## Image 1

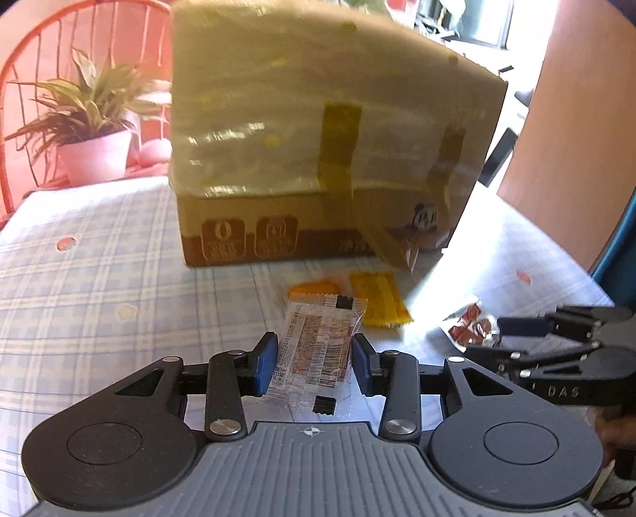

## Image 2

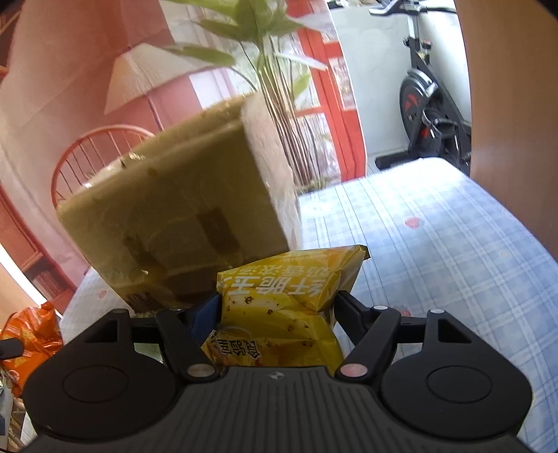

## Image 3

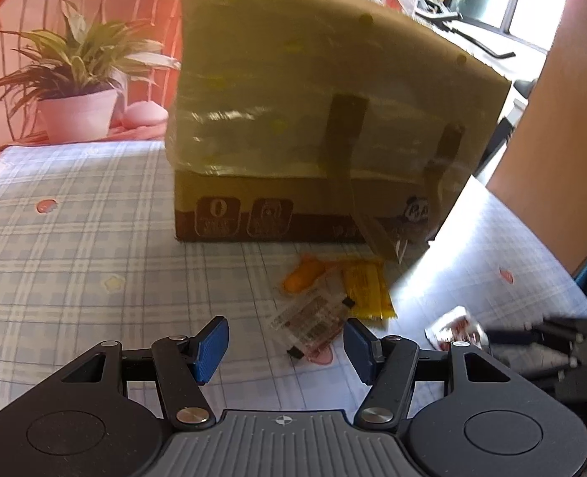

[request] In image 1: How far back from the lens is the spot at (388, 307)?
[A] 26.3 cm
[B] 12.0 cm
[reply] [A]
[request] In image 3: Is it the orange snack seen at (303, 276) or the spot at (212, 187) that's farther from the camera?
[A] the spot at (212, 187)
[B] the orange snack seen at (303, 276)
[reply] [B]
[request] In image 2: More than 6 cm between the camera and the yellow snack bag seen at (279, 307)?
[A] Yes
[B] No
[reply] [A]
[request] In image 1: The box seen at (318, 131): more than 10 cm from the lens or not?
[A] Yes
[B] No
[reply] [A]
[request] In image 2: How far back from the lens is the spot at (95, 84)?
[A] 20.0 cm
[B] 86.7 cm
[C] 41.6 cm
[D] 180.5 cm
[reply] [C]
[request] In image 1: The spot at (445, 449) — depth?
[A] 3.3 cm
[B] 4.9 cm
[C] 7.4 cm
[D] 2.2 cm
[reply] [B]
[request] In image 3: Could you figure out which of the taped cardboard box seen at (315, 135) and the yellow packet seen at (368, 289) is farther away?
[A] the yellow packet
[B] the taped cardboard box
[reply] [A]
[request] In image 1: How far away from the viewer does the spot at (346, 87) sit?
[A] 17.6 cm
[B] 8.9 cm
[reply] [A]
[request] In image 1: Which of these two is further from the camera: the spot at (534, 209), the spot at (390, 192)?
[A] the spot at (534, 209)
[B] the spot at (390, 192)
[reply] [A]
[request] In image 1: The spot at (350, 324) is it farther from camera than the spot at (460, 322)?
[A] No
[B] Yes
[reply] [A]
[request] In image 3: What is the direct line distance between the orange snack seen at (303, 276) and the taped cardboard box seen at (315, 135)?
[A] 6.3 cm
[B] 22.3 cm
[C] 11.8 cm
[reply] [C]
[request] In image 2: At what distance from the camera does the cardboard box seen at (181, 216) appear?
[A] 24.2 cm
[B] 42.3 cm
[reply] [A]
